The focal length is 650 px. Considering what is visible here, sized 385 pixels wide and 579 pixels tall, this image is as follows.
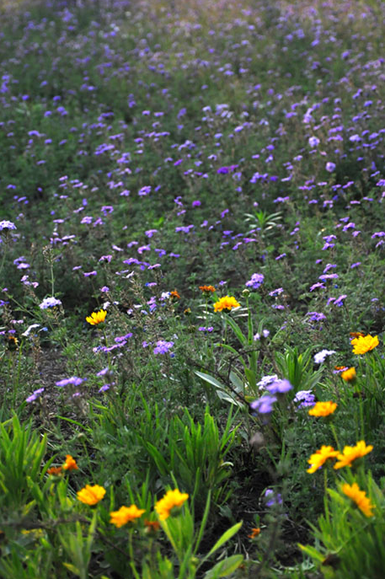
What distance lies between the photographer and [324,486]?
2.28 meters

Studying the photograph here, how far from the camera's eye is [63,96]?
8.86 m

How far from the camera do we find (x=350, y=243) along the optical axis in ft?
14.5

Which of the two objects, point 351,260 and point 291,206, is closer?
point 351,260

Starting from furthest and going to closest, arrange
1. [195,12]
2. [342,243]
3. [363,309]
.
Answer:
[195,12], [342,243], [363,309]

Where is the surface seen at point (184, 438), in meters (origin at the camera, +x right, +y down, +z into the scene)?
(-0.03, 0.56, 2.45)

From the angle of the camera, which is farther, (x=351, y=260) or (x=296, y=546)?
(x=351, y=260)

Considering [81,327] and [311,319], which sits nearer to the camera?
[311,319]

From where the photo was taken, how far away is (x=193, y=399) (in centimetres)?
299

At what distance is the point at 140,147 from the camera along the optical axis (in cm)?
649

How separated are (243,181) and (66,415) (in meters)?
3.26

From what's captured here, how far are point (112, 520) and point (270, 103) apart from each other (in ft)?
20.2

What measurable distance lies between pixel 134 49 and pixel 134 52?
418mm

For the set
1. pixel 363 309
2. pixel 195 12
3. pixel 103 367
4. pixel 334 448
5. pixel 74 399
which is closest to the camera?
pixel 74 399

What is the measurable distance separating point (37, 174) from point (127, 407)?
438cm

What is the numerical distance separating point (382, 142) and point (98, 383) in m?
3.70

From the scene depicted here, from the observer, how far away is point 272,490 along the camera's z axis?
2.46 meters

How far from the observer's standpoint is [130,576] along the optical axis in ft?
6.87

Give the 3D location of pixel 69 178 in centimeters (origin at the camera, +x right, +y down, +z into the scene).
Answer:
(-124, -112, 660)

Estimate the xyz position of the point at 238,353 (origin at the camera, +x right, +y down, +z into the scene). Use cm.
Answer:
(20, 28, 286)

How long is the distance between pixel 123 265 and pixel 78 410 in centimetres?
245

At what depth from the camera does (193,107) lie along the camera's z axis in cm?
766

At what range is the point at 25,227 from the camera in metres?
5.41
